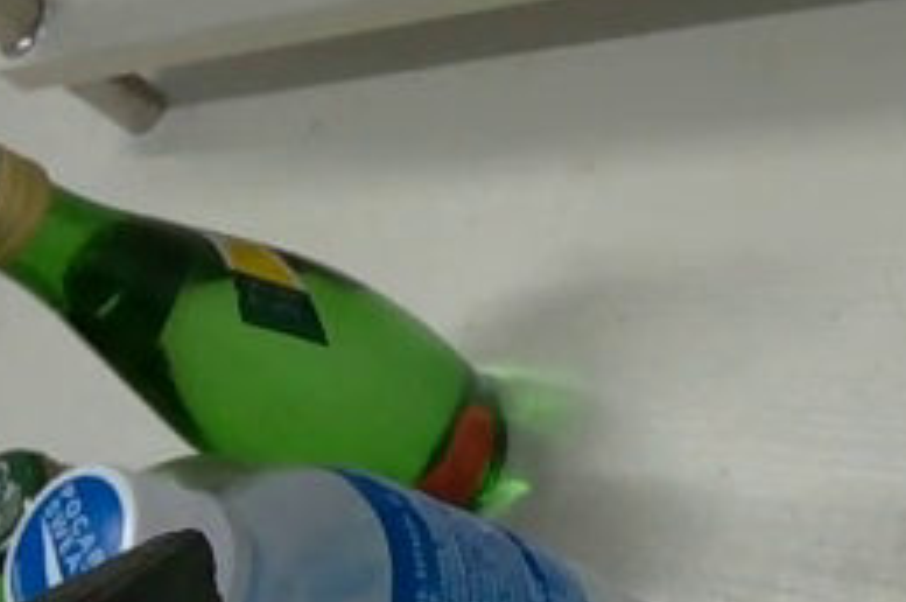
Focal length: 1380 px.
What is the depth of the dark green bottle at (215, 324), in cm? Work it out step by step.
Physical size: about 5.3 cm
Edge pixels: (176, 433), (245, 242)
Size in pixels = sqrt((245 - 176)^2 + (433 - 242)^2) = 203 px
Depth = focal length * physical size / size in pixels = 1380 * 5.3 / 203 = 36.0 cm
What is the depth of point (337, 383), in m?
0.372
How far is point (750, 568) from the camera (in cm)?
38.6
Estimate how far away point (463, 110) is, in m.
0.512
